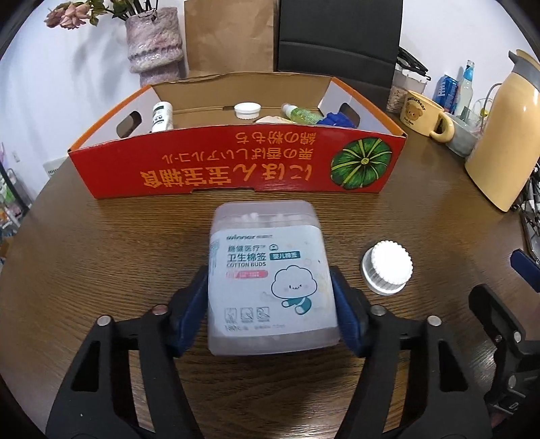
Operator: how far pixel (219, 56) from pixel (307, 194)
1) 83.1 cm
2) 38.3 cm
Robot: 2
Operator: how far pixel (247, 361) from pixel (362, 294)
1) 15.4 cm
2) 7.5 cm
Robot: 2
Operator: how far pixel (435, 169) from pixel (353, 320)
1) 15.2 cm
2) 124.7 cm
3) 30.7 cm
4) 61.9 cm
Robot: 3
